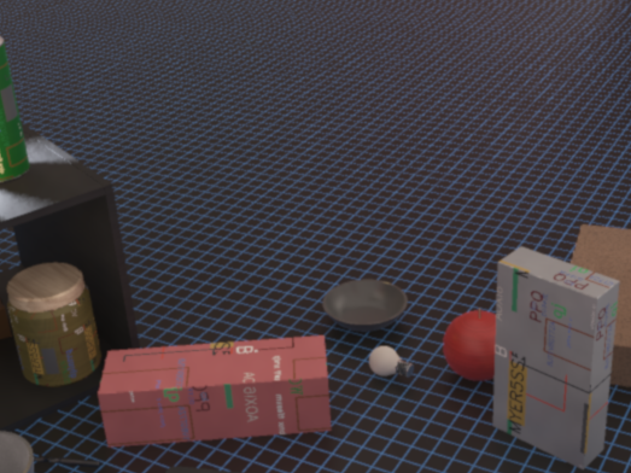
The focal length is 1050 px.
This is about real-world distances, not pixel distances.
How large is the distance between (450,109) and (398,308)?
2.001ft

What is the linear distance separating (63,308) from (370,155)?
2.078ft

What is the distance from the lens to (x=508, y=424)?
3.146ft

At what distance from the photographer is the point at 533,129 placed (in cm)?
157.6

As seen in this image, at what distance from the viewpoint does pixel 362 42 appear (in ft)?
6.500

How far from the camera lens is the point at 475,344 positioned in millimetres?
1001

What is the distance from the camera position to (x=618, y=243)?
3.829 ft

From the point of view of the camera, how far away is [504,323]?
0.913m

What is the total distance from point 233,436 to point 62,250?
1.005ft

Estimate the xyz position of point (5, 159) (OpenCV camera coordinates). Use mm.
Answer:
(-289, -71, 984)

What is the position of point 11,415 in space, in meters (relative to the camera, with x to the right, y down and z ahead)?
(-0.295, 0.174, 1.020)

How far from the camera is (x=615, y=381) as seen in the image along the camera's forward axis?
3.335 ft

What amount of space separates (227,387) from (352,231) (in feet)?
1.378

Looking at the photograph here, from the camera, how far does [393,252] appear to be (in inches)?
50.12
